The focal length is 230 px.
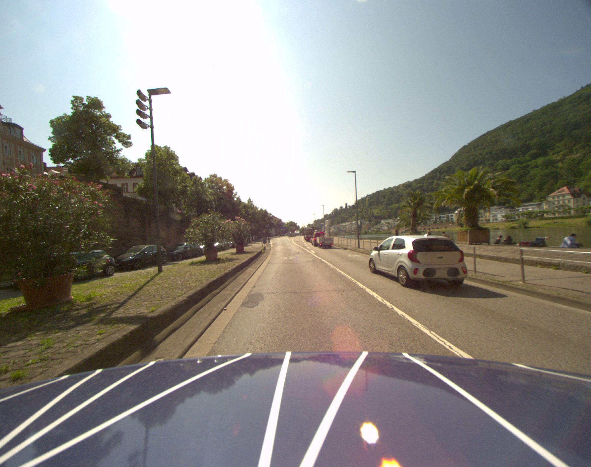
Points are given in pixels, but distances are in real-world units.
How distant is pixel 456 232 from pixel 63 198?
20.6m

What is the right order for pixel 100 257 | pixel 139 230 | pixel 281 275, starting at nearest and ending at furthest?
pixel 100 257, pixel 281 275, pixel 139 230

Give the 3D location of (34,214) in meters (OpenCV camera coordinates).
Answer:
(-4.59, -0.33, 3.86)

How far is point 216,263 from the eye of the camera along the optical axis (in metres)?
11.8

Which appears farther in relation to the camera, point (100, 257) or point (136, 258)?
point (136, 258)

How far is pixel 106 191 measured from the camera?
1496 centimetres

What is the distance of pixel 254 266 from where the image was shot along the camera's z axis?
12194mm

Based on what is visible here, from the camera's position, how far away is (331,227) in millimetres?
25303

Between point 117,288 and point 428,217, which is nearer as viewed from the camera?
point 117,288

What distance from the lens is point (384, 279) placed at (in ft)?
28.0

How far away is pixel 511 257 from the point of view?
32.9 feet

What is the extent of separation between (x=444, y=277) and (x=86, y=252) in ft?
26.6

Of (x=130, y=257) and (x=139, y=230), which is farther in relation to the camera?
(x=139, y=230)

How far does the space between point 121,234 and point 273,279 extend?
13.7m

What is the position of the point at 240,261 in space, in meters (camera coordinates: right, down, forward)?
(-2.87, 1.48, 11.61)

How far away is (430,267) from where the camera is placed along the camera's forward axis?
5769 mm

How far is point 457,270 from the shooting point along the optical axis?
5.80 meters

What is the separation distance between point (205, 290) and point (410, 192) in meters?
26.4

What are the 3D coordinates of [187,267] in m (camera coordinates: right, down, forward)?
(-5.42, 1.71, 11.10)

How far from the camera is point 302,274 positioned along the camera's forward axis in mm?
10017

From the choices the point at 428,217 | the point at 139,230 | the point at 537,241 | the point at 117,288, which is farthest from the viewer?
the point at 428,217

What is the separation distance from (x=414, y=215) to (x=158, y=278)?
25.9 metres

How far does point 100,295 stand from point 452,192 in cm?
2092
